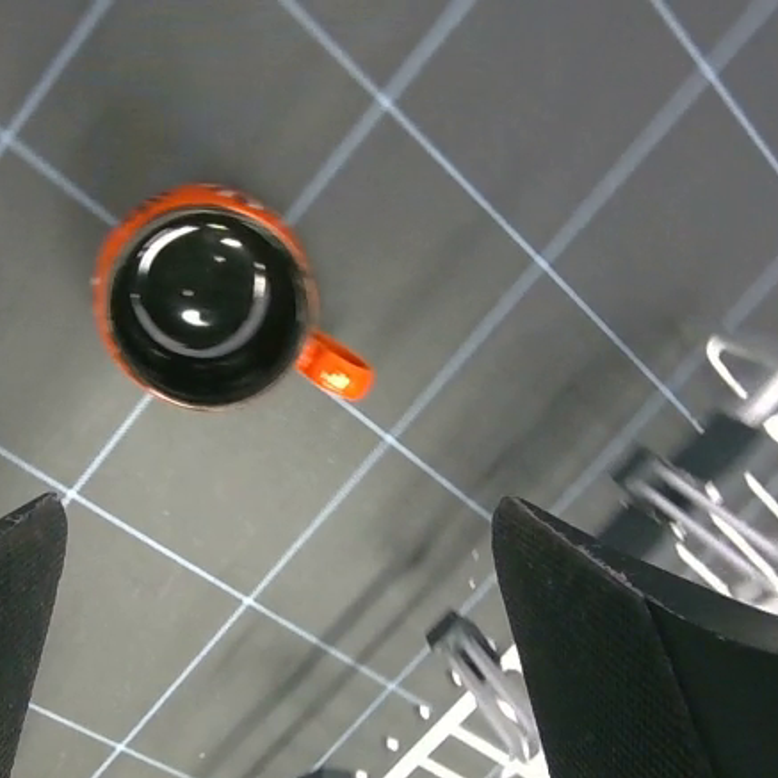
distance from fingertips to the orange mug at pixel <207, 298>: 0.157 m
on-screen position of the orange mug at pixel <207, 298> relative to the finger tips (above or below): above
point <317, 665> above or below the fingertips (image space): below
